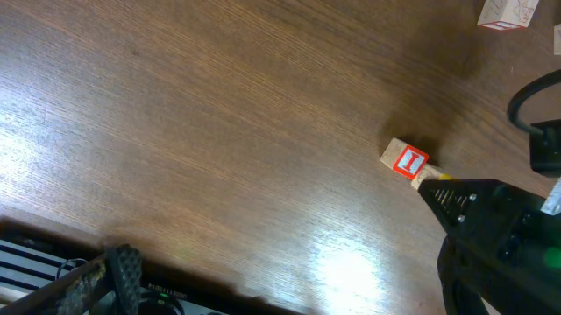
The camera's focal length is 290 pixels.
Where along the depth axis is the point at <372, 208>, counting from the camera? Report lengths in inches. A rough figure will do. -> ~13 in
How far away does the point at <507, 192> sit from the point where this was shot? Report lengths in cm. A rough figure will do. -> ~22 cm
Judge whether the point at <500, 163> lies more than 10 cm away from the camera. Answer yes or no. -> yes
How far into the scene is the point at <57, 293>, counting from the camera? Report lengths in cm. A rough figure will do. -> ~6 cm
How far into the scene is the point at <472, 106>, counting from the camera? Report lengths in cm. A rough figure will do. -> ~31 cm
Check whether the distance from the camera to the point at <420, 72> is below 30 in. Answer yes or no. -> yes
